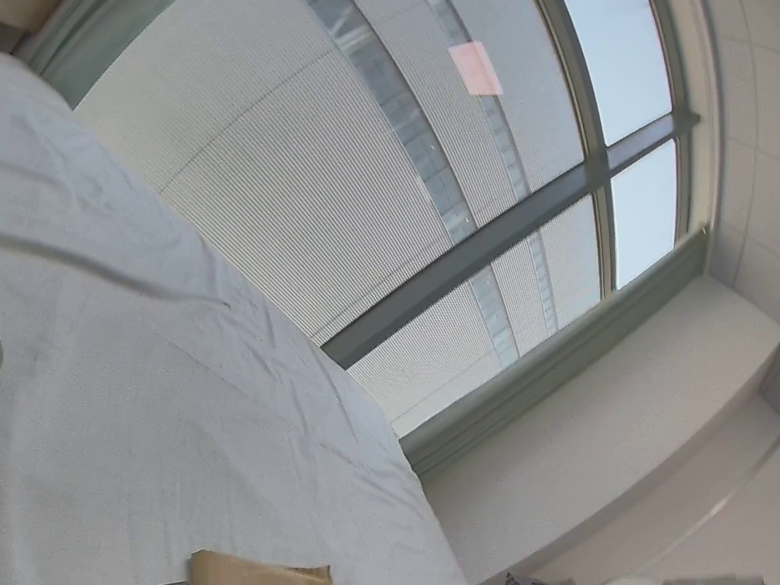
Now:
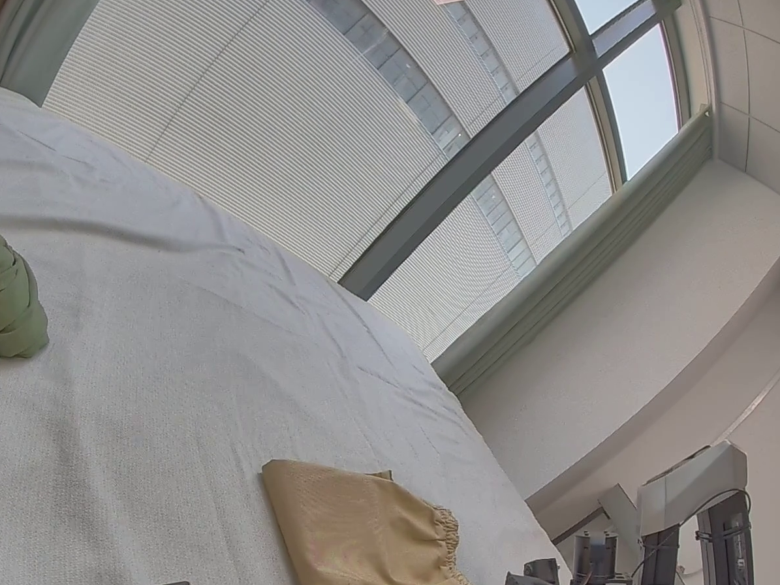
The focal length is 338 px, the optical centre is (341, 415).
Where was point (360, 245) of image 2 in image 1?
[349, 315]
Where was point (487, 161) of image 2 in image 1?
[489, 251]
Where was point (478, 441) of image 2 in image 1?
[433, 527]
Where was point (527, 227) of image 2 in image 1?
[515, 317]
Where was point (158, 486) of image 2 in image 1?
[79, 563]
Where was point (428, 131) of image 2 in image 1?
[438, 212]
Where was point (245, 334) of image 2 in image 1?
[207, 400]
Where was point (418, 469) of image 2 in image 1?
[362, 561]
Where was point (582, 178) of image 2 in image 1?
[575, 279]
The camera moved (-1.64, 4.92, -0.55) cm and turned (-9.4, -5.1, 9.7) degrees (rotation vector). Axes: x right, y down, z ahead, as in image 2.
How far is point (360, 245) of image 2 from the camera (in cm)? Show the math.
In image 1: (349, 315)
Lens distortion: too large to triangulate
Depth by eye ≈ 138.2 cm
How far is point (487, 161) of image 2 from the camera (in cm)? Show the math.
In image 1: (489, 251)
Lens distortion: too large to triangulate
Depth by eye ≈ 110.1 cm
